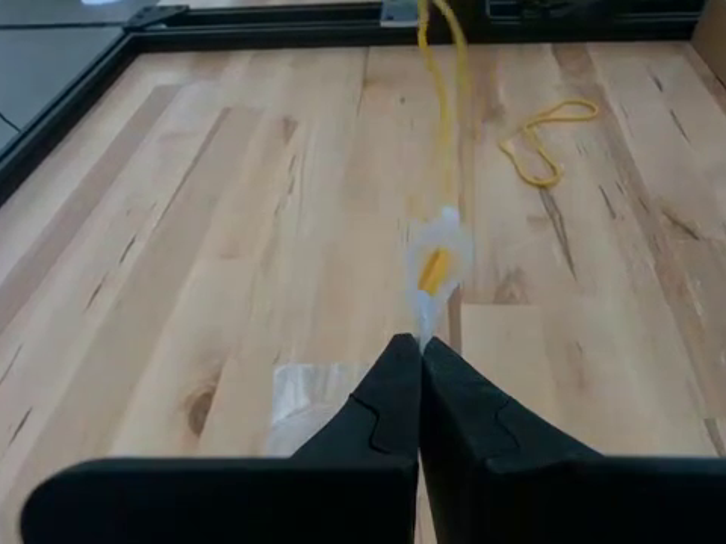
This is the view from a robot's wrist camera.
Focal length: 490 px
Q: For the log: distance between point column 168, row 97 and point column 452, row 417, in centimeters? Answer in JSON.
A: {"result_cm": 50.9}
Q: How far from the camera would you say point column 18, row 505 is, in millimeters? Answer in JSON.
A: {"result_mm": 233}
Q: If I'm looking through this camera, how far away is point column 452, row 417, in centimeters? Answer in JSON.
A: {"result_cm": 7.0}
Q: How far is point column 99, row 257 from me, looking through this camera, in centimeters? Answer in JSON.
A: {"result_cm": 34.4}
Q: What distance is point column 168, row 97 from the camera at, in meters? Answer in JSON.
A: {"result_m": 0.492}
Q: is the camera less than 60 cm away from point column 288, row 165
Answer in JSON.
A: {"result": true}
